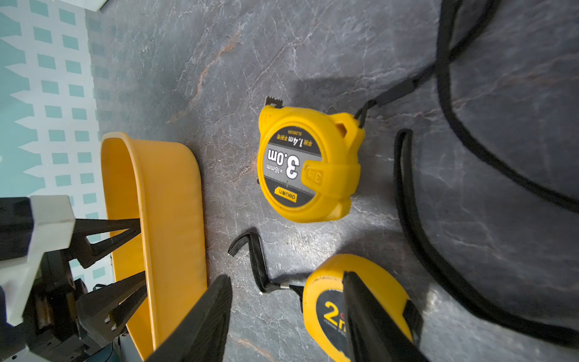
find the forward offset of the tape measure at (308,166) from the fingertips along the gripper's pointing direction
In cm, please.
2.9 cm
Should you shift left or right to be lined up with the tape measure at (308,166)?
right
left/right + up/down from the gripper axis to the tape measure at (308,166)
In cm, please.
1.1 cm right, 4.7 cm up
